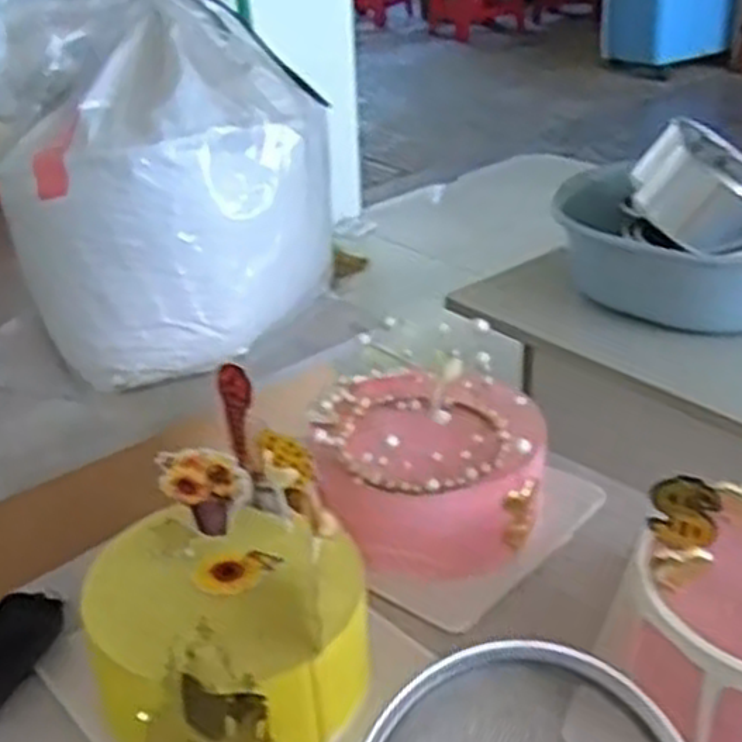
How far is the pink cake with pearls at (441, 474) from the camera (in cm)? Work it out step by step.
Opposite edges: (309, 450), (548, 450)
True size: about 18.4 cm
Apparent size = 548 - 309 = 239 px
Focal length: about 1010 px
Distance from the camera = focal length * true size / apparent size = 1010 * 18.4 / 239 = 77.8 cm
